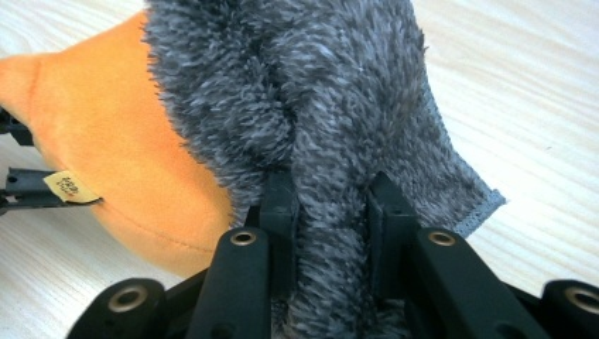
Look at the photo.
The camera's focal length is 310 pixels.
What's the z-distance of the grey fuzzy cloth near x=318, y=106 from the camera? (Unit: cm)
8.0
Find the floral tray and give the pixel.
no floral tray in view
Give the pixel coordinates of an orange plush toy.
x=120, y=170
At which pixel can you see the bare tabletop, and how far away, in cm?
x=537, y=106, 22.4 centimetres
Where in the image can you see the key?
key not visible
